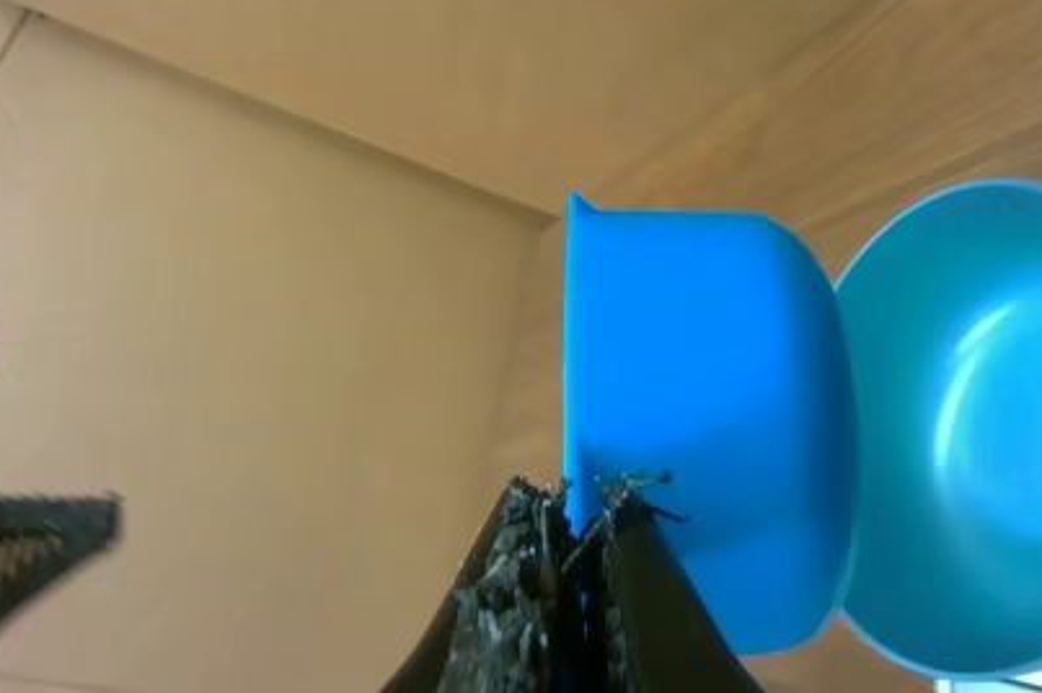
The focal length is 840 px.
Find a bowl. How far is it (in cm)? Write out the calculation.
Pixel: (709, 399)
Edge pixels: (564, 425), (854, 425)
Span in pixels = 854 - 564 = 290 px
Real span ~ 3.7 cm
Depth = focal length * real span / span in pixels = 840 * 3.7 / 290 = 10.7 cm
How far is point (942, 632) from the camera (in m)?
0.288
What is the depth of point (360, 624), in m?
0.876
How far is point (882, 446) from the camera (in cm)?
35.8
